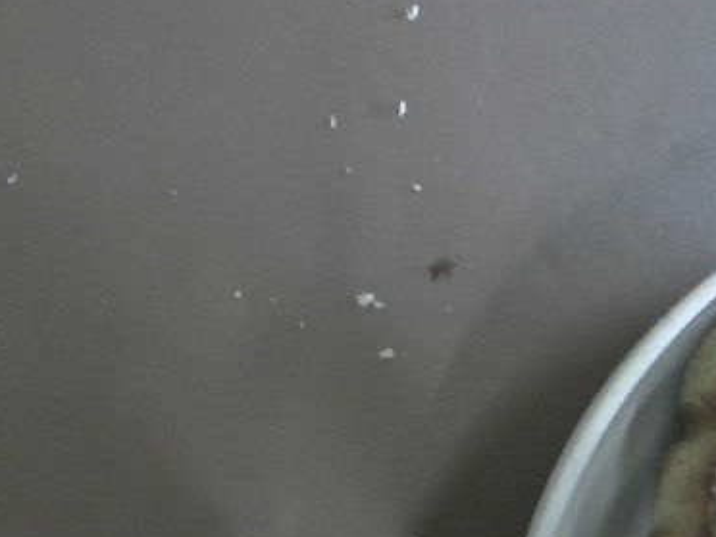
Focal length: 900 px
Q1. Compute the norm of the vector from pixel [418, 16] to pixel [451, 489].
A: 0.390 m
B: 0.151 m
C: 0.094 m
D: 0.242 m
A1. C: 0.094 m

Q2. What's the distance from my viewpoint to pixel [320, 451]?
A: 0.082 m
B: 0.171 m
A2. B: 0.171 m

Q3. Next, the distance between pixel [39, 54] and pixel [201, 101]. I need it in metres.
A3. 0.029 m.

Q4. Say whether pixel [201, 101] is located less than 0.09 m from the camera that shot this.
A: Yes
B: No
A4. B: No

